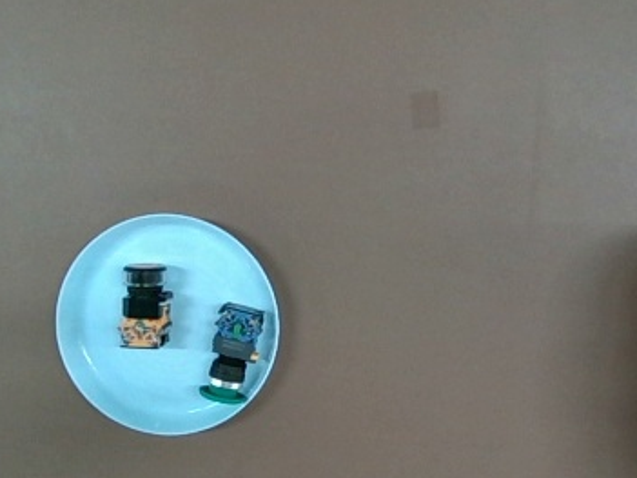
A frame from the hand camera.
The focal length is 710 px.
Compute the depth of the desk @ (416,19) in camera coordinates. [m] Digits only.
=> 0.574
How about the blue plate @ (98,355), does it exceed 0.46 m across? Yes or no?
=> no
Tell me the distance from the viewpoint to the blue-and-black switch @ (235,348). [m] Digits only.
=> 0.568
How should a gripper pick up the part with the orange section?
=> Close the jaws gently on the sides of its body and lift straight up, without pushing on the plate.
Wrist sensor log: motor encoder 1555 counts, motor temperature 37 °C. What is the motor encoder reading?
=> The motor encoder reads 1555 counts.
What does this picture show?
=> A round, pale blue plate on a plain brown surface holds two small switch-like parts, one orange and black and the other blue and black with a green end.
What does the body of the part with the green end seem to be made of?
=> It seems to be mostly hard plastic, with a shiny metal-looking ring near the green end.
